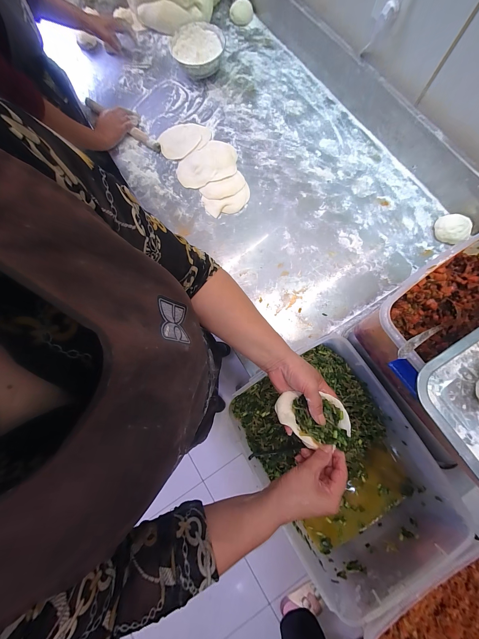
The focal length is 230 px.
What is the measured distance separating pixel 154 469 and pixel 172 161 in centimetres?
76.9

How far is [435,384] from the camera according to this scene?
0.327 metres

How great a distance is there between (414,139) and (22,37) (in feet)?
3.104

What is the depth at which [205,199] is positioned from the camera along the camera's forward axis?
644mm

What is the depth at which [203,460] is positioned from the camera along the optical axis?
117.7 cm

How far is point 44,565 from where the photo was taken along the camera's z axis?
156 mm

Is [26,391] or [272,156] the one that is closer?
[26,391]

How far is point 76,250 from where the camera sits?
0.161 m

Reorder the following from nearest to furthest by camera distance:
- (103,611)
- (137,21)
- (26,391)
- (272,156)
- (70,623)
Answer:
(26,391) < (70,623) < (103,611) < (272,156) < (137,21)

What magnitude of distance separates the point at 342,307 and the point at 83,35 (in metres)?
1.215

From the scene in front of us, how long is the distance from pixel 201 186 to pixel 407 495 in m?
0.929

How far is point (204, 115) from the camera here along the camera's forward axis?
720 millimetres

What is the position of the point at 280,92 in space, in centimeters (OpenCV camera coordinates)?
(13.1, -72.1, 73.7)

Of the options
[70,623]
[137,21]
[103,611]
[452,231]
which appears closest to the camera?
[70,623]

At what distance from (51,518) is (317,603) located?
1610 mm

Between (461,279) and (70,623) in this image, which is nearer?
(70,623)

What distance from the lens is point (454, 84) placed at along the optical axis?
21.12 inches

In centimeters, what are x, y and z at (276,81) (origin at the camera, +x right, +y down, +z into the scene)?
(11.9, -76.1, 74.4)

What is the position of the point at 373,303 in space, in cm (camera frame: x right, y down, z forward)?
(33.5, -4.0, 57.7)

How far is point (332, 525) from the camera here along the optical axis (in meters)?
0.529

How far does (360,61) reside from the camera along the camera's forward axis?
0.638 meters

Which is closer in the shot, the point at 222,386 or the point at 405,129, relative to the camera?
the point at 405,129

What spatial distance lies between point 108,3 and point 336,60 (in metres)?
0.865
